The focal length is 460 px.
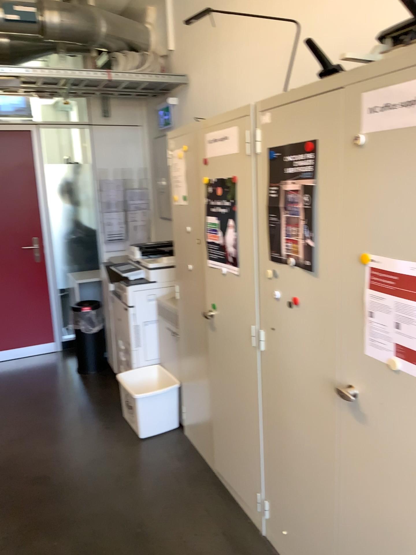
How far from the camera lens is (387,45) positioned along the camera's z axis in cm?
132

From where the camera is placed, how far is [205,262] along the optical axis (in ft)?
7.93

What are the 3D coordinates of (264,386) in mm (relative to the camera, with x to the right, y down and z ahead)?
(246, 492, 1988)

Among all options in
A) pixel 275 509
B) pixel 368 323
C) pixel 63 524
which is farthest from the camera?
pixel 63 524

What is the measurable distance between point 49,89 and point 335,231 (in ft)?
9.24

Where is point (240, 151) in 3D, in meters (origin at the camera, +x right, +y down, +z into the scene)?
(0.14, -0.50, 1.92)

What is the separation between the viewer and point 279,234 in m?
1.75

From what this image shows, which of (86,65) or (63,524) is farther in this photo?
(86,65)

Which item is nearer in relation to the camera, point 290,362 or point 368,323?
point 368,323

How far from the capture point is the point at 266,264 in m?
1.85

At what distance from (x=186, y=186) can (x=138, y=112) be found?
235cm

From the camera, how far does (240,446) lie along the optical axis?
227cm

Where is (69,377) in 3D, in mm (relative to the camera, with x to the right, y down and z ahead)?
(-1174, 901, 3941)

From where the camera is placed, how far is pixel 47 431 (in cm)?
308

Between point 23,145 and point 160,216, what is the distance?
55.0 inches

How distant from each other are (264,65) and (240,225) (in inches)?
45.8

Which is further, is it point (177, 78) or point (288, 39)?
point (177, 78)

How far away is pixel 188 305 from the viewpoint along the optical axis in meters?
2.75

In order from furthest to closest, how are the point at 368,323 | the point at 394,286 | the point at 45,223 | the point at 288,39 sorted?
the point at 45,223
the point at 288,39
the point at 368,323
the point at 394,286

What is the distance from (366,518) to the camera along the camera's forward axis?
4.75 feet

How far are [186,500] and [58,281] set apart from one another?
277 cm

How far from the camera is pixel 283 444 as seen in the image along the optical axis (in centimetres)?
189

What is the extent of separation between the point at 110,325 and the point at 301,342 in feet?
8.72
